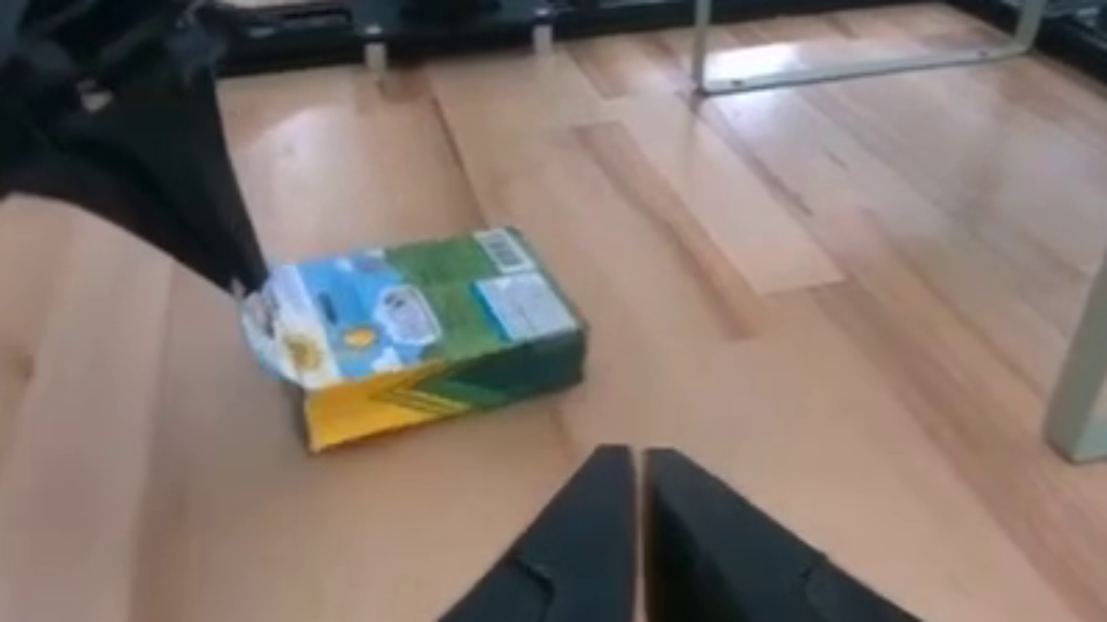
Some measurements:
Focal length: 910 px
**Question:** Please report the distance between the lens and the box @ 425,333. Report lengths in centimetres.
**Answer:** 30.3 cm

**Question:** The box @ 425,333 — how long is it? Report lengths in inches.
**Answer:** 4.0 in

